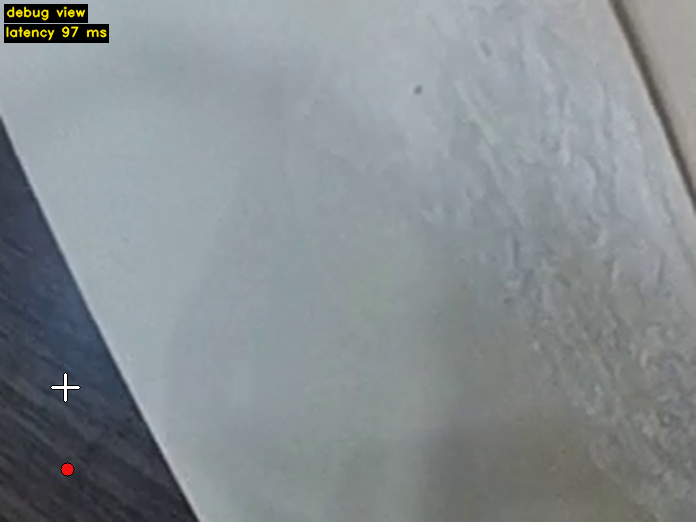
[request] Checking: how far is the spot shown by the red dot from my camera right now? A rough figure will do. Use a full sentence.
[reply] The spot shown by the red dot appears at a camera distance of 14 centimetres.
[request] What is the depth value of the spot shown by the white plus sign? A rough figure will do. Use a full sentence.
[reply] From the lens, the spot shown by the white plus sign is about 13 centimetres away.
